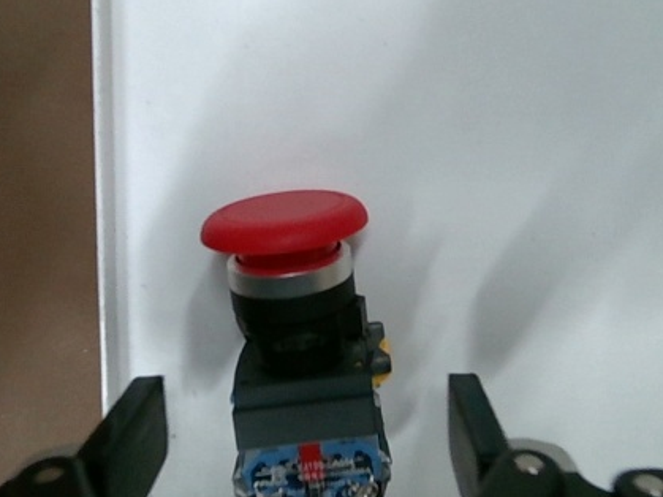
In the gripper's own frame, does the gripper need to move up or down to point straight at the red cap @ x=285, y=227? up
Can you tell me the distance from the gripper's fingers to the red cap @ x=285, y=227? approximately 6.0 cm
